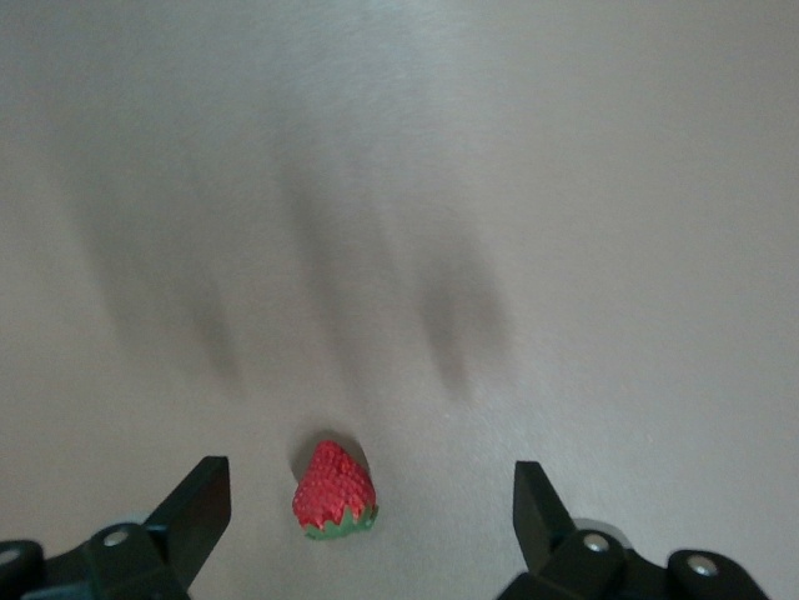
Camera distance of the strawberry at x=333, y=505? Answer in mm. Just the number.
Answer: 178
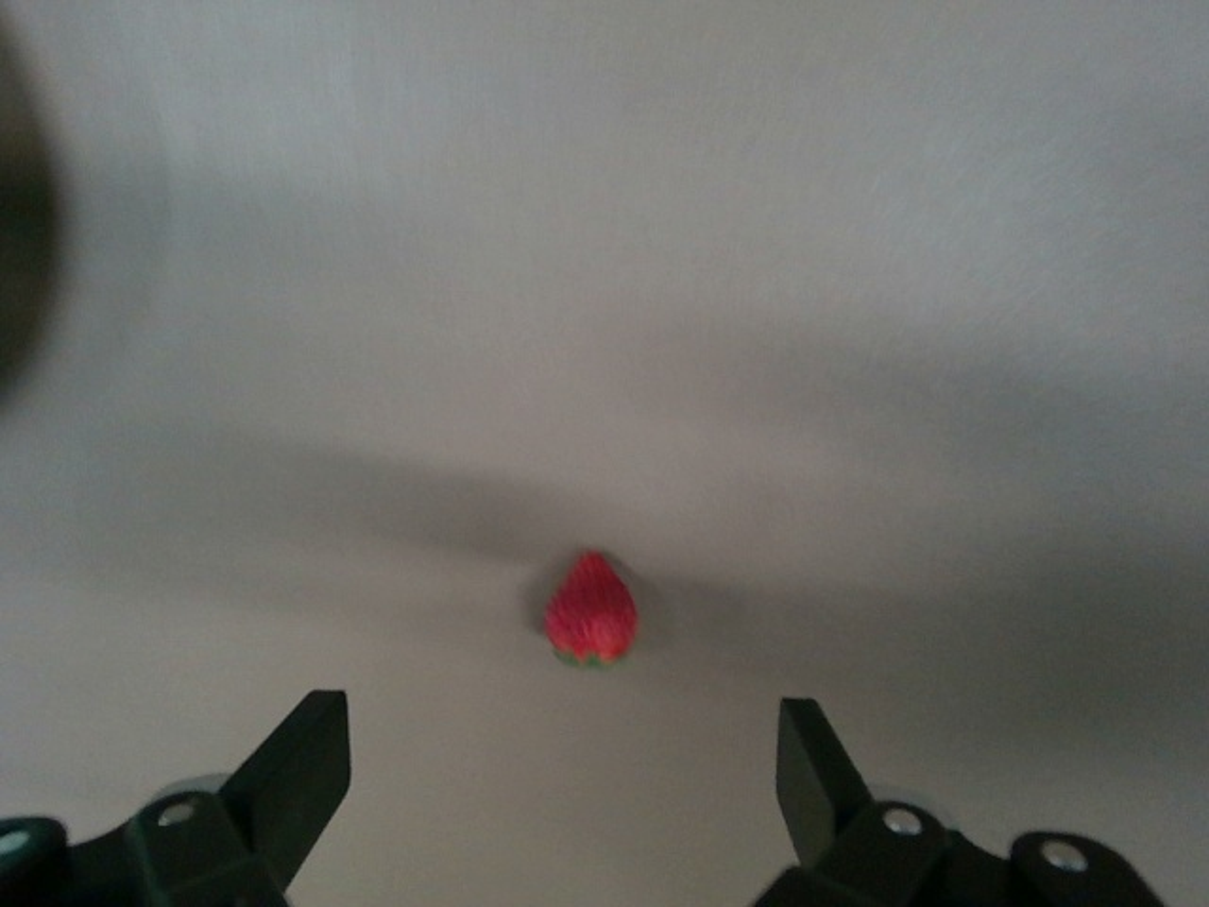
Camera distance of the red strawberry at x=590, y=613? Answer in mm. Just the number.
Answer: 247
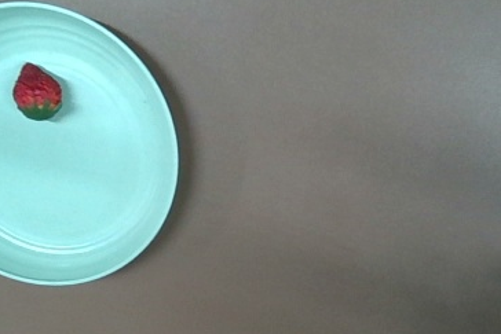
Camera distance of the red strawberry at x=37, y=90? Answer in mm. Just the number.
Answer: 351
